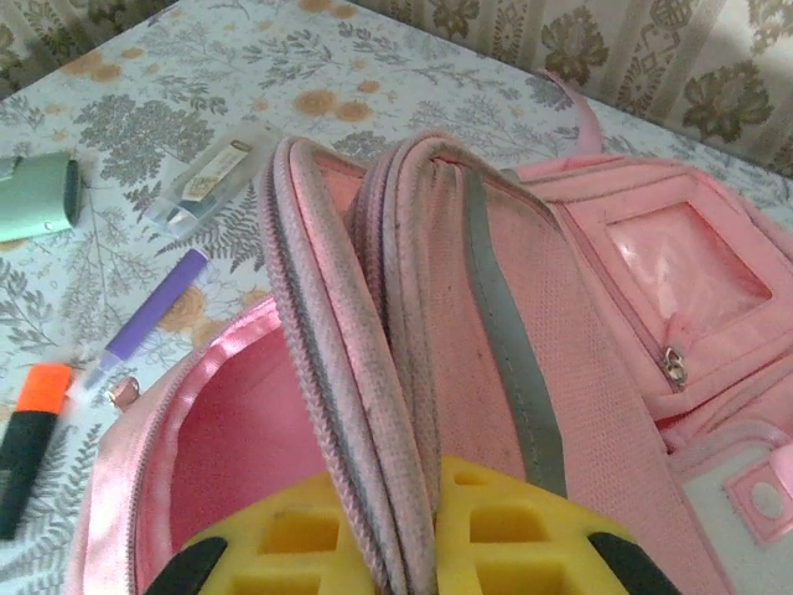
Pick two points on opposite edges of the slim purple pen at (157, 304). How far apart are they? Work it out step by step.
Actual size ~ 12.8 cm
Endpoints: (77, 397), (202, 253)
Size in pixels = sqrt((202 - 77)**2 + (397 - 253)**2) = 191 px
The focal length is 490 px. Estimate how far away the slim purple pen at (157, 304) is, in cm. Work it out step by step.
Depth = focal length * actual size / size in pixels = 490 * 12.8 / 191 = 32.8 cm
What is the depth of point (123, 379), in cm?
31.6
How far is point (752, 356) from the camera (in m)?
0.273
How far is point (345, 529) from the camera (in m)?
0.064
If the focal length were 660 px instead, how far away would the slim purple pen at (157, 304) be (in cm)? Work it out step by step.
Depth = focal length * actual size / size in pixels = 660 * 12.8 / 191 = 44.2 cm
